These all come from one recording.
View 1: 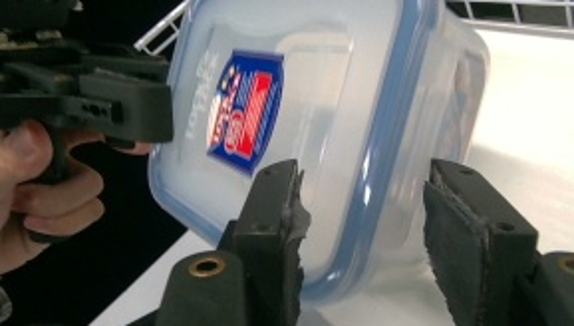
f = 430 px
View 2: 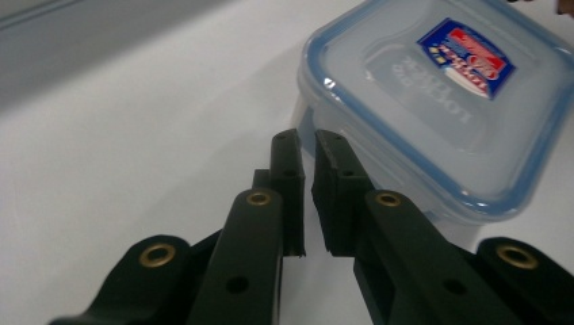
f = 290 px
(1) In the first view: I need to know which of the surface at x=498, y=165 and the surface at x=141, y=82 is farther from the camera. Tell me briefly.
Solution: The surface at x=498, y=165, I'd say.
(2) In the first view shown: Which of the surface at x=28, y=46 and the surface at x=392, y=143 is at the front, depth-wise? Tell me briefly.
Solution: Should be the surface at x=392, y=143.
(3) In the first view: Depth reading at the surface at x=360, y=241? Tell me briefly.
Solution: The camera is 0.092 meters from the surface at x=360, y=241.
